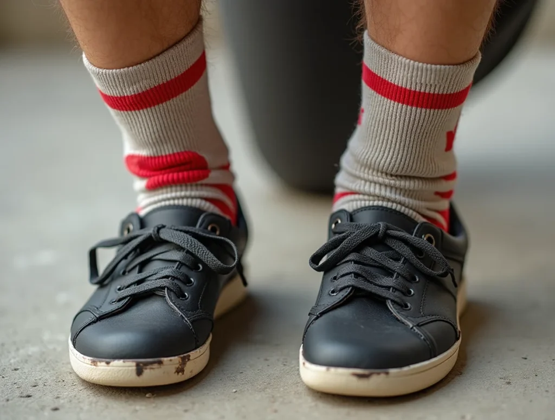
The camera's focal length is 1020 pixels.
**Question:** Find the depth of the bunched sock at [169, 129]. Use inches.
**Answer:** 30.5 in

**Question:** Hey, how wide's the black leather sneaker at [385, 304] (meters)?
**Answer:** 0.112 m

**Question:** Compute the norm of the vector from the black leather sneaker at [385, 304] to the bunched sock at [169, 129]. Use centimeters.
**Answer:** 21.1 cm

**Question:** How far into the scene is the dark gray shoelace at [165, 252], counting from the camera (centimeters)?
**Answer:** 75.8 cm

